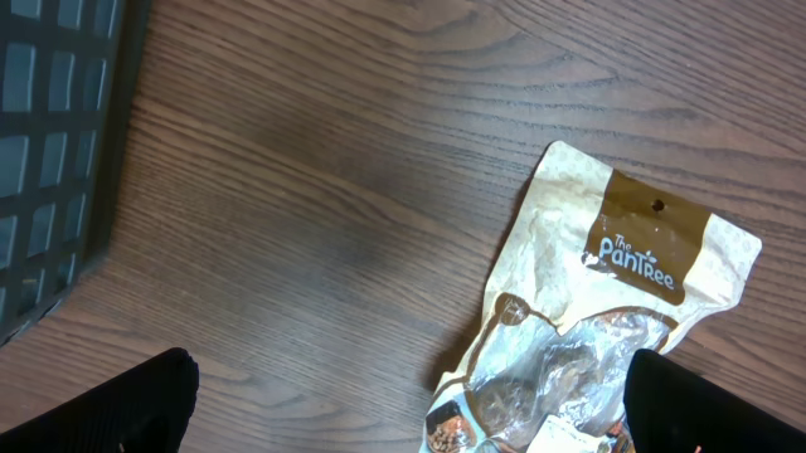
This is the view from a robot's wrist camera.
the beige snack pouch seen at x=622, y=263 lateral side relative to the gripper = right
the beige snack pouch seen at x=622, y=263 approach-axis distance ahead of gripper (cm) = 13.9
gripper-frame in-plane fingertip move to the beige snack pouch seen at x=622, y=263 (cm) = 13.0 to the right and 5.4 down
